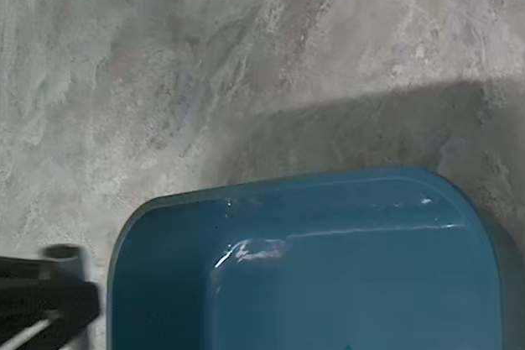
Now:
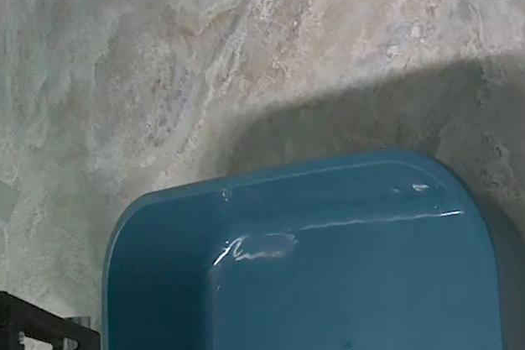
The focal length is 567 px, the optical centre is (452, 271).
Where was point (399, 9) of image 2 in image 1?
[405, 30]
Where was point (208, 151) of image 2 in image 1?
[211, 156]
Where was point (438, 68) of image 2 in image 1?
[441, 88]
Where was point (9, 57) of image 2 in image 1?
[7, 54]
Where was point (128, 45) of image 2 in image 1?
[133, 50]
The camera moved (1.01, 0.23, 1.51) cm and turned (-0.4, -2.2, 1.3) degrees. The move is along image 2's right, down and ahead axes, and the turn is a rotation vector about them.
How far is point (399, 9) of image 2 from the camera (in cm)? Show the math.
In image 1: (405, 30)
Lens distortion: small, but non-square pixels can throw off triangulation
Estimated depth ≈ 27.9 cm
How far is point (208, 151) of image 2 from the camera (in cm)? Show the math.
In image 1: (211, 156)
Lens distortion: small, but non-square pixels can throw off triangulation
Estimated depth ≈ 34.6 cm
